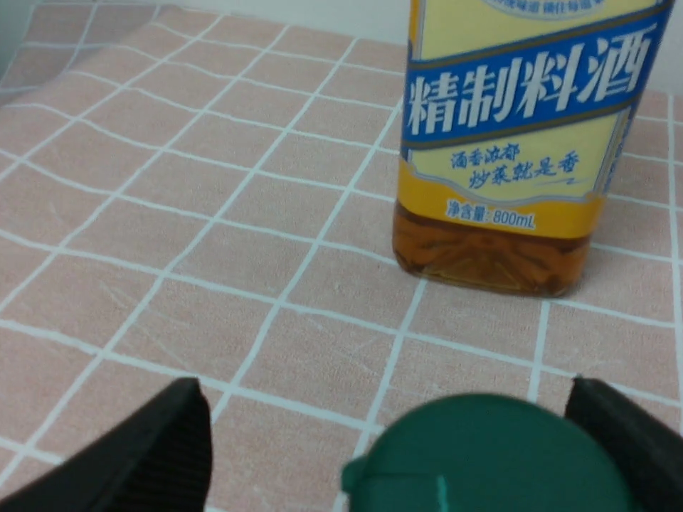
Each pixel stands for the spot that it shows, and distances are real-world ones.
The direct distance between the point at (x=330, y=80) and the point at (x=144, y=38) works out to 12.5cm.
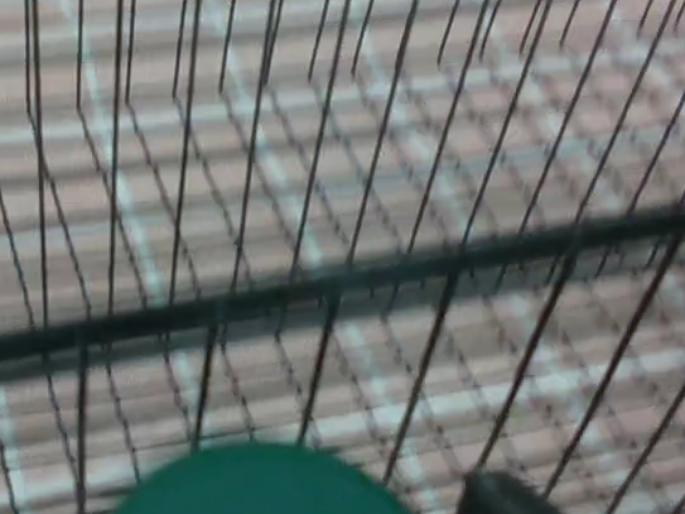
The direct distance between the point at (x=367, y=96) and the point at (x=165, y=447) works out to 17.3cm.
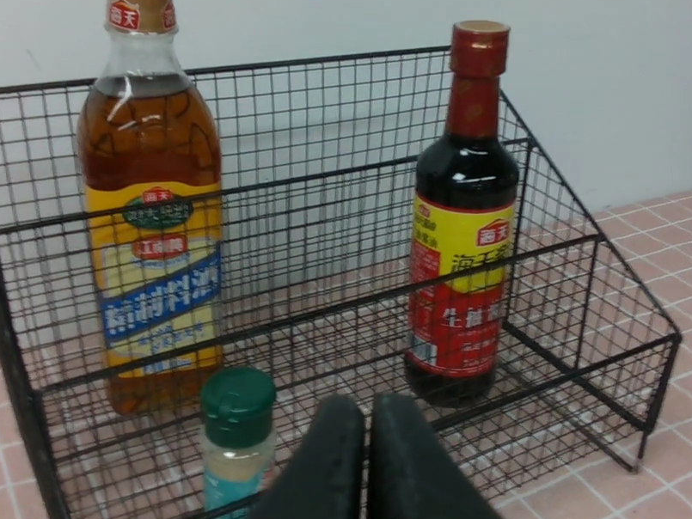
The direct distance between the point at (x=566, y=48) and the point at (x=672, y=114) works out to 19.7cm.
